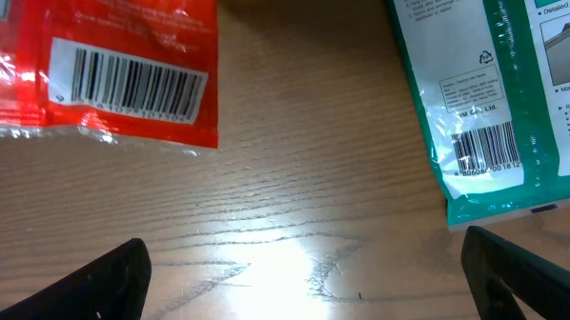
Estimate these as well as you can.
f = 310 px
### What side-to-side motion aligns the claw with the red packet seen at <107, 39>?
2.3 in to the left

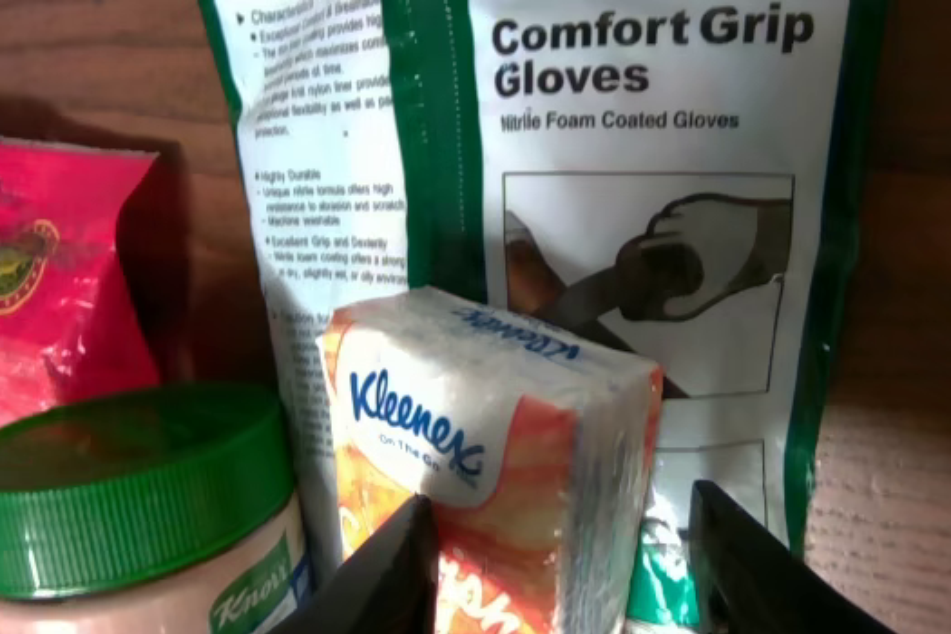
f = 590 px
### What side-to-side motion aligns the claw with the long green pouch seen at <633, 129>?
0.5 in to the right

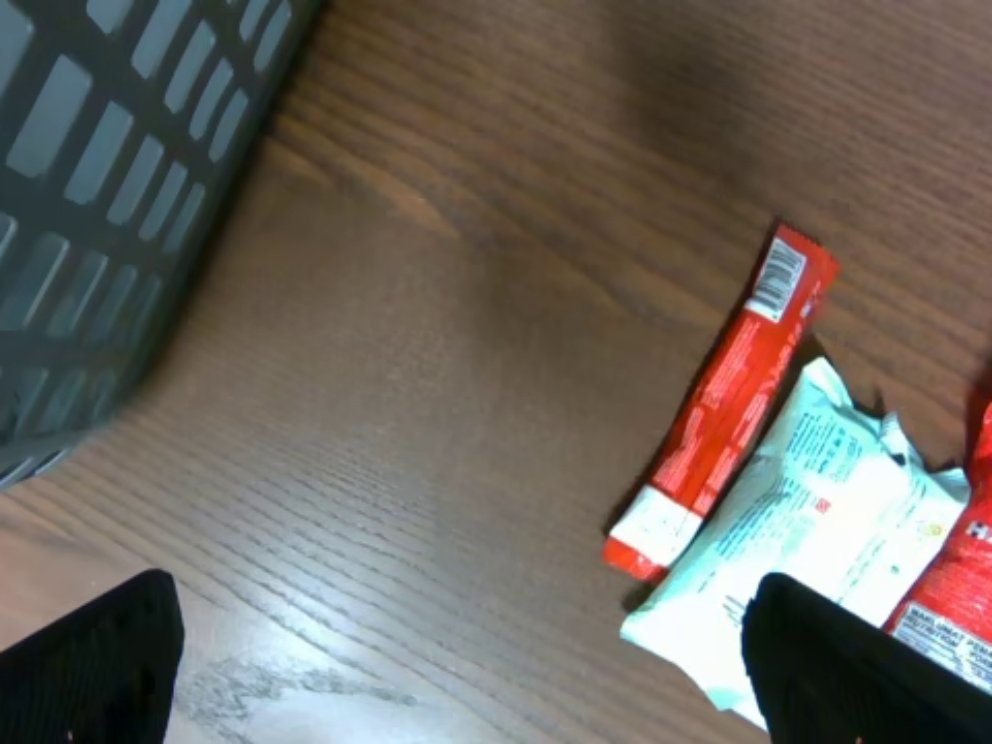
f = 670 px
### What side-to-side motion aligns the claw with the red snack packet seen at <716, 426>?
4.1 in to the right

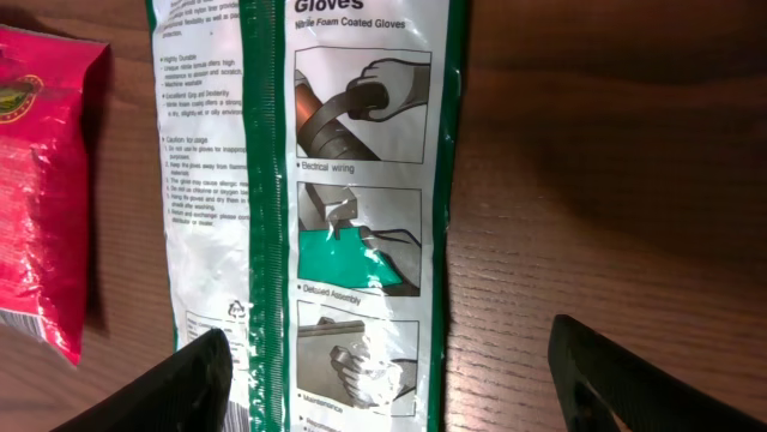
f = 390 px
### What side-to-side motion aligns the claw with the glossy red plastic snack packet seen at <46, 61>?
6.2 in to the left

